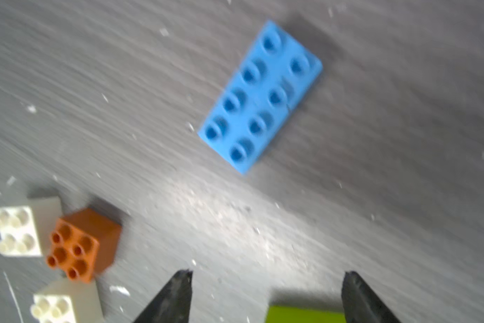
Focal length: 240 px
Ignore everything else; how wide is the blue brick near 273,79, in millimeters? About 32 millimeters, judging by the image.
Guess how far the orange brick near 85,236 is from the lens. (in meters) That's 0.147 meters.
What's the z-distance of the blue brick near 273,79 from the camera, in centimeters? Its depth is about 11.1 centimeters.
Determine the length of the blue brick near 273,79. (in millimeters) Somewhere around 62 millimeters.
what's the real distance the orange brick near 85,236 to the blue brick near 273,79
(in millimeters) Roughly 148 millimeters.
